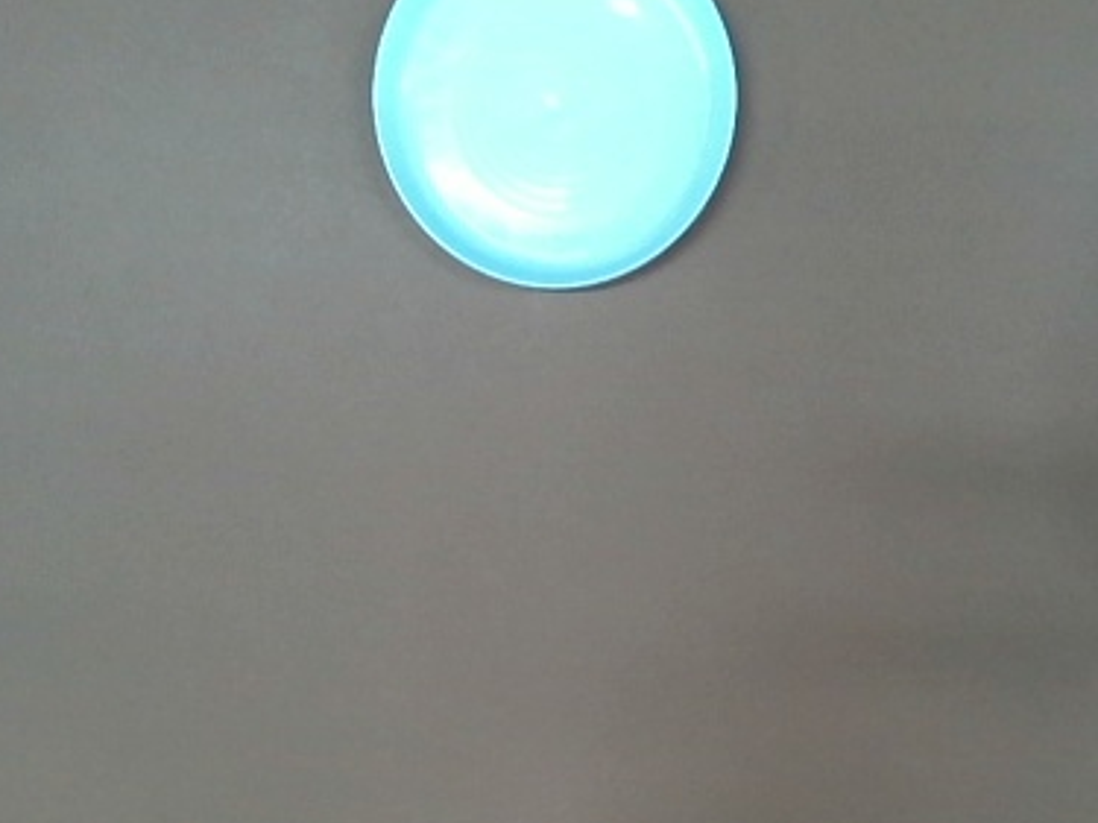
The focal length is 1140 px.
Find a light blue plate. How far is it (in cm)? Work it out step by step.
Location: (554, 62)
Opposite edges: (390, 13), (717, 177)
Apparent span = √((717 - 390)² + (177 - 13)²) = 366 px
Physical span ≈ 18.5 cm
Depth = focal length × physical span / apparent span = 1140 × 18.5 / 366 = 57.6 cm
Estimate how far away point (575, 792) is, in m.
0.670
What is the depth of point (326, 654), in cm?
65.9
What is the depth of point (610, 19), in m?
0.574
